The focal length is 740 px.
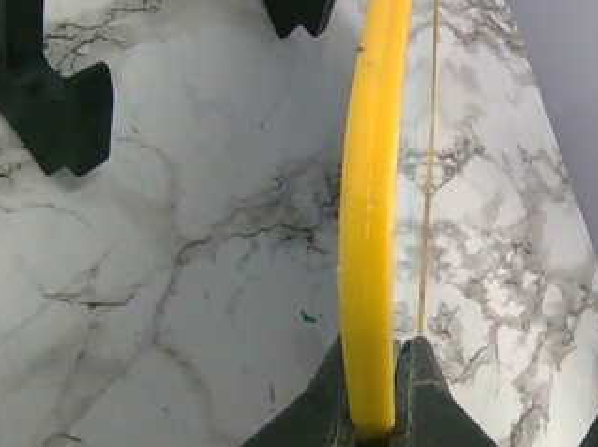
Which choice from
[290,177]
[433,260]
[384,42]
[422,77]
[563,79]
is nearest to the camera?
[384,42]

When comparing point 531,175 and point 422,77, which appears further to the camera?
point 531,175

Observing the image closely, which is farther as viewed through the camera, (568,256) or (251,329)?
(568,256)

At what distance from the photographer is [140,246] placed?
243mm

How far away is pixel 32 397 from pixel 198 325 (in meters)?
0.061

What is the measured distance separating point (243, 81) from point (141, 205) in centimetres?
8.2

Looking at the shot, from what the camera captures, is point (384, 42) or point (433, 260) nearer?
point (384, 42)

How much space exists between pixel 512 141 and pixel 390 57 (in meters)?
0.444

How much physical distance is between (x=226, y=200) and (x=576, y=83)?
441mm

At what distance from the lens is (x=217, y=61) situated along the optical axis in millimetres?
298

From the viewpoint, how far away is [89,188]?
23.6 cm

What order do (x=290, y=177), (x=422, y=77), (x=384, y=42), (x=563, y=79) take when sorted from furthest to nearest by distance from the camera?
(x=563, y=79)
(x=422, y=77)
(x=290, y=177)
(x=384, y=42)

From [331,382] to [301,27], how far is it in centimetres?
26.4

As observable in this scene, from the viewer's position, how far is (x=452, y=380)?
14.23 inches

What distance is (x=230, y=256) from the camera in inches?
10.66

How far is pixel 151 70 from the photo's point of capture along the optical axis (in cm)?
27.1

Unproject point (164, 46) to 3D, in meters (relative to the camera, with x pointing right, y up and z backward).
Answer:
(-0.047, 0.064, -0.279)

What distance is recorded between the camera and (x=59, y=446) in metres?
0.203

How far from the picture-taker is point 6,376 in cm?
19.9

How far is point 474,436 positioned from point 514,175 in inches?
17.04

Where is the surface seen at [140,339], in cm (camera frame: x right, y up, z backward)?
(-4.7, -3.5, -23.2)

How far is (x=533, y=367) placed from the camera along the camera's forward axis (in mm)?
437

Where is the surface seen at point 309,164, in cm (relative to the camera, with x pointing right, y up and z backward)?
(0.5, 2.5, -32.2)
